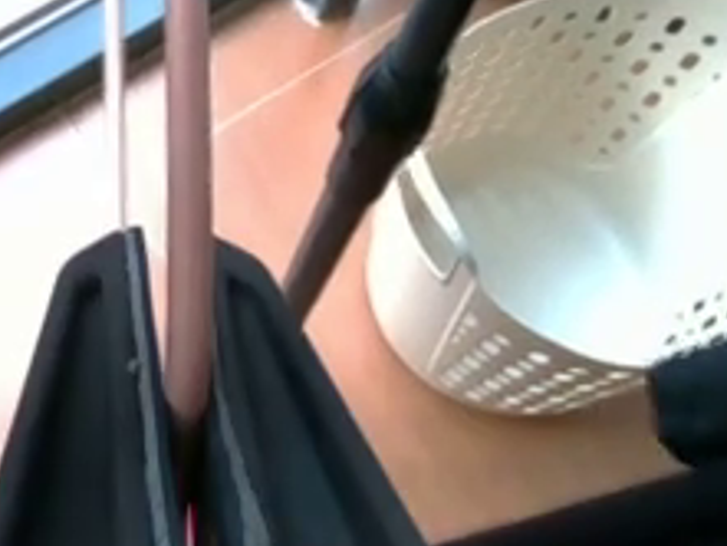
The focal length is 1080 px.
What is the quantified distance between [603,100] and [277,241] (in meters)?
0.388

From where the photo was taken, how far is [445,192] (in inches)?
51.83

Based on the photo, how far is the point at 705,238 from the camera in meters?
1.260

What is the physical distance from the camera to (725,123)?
1.214 metres

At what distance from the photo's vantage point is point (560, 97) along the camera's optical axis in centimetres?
128.0

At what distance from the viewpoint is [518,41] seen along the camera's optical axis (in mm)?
1181

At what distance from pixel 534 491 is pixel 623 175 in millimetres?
369

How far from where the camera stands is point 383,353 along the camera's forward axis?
51.43 inches

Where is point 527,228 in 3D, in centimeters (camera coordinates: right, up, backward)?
(18.1, 5.1, -135.4)

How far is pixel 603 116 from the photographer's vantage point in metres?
1.294

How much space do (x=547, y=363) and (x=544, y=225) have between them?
0.302 metres

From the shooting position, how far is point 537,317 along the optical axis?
1.325 meters

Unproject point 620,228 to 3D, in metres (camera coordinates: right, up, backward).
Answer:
(0.282, 0.050, -1.363)

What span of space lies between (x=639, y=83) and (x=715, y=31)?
3.66 inches

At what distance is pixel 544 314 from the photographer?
4.368ft

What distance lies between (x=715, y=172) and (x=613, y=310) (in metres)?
0.199

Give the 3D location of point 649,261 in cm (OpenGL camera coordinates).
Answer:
(30.9, 1.2, -134.2)

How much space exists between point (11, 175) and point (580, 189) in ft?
2.234
